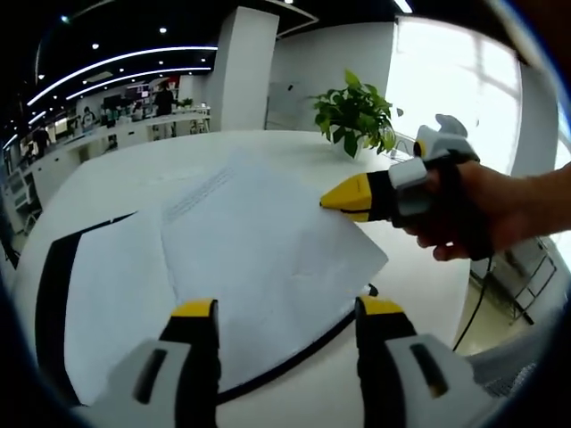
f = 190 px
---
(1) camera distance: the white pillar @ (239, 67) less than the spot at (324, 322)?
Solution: No.
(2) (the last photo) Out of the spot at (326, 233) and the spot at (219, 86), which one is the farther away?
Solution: spot at (219, 86)
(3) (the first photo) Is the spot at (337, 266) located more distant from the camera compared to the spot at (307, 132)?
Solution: No.
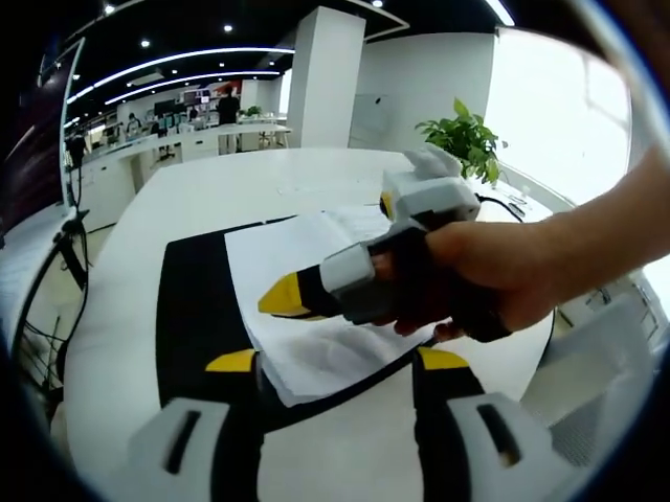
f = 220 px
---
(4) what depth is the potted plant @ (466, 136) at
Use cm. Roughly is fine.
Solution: 68
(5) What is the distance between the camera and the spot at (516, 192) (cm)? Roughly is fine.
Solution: 122
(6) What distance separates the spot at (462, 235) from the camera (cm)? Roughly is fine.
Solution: 11
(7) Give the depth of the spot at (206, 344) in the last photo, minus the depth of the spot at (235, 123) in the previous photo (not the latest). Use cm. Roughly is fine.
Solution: -230
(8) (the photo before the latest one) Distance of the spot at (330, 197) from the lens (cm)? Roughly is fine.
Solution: 17
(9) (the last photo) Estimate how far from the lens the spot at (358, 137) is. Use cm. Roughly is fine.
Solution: 340
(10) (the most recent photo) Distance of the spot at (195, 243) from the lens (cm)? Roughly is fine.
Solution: 31
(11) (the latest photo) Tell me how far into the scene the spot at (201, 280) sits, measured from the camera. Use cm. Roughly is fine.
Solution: 25
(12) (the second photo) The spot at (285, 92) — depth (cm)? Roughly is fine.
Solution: 539
